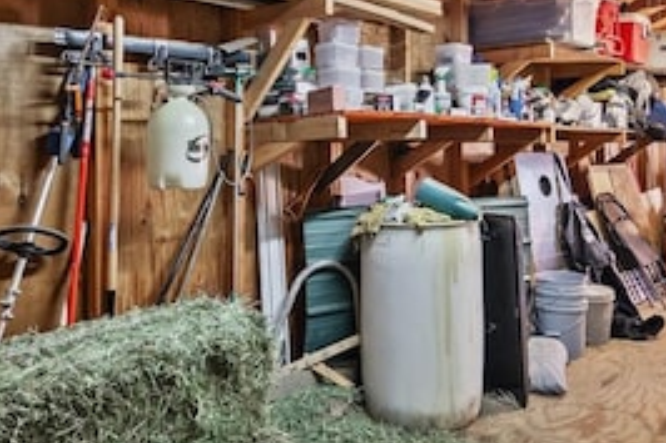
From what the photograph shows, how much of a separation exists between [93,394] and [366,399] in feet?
6.06

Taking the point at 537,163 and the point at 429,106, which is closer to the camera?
the point at 429,106

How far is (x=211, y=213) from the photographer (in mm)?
3100

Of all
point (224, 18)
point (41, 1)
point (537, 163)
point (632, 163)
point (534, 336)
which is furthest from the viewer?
point (632, 163)

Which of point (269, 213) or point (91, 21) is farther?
point (269, 213)

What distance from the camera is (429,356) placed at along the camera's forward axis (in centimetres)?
301

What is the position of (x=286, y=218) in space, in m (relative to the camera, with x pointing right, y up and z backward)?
(-0.22, 0.04, -3.47)

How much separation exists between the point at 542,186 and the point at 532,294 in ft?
3.72

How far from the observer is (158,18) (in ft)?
9.20

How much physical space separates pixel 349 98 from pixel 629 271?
137 inches

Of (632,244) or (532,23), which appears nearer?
(532,23)

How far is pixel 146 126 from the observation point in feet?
9.13

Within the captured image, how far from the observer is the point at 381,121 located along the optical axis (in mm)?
2982

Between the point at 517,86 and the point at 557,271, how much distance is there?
4.71ft

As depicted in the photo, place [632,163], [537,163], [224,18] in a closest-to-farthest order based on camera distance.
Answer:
1. [224,18]
2. [537,163]
3. [632,163]

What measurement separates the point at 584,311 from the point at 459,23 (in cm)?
221

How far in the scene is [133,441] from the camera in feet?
5.60

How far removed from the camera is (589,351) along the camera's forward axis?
416cm

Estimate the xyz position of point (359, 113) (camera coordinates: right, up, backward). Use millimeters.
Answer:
(134, 502, -2838)

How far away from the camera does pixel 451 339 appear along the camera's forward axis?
3.00 m

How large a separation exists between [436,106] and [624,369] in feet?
6.48

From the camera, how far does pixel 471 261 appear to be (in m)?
3.02

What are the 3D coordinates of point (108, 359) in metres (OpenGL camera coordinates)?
(-0.53, -0.32, -1.68)
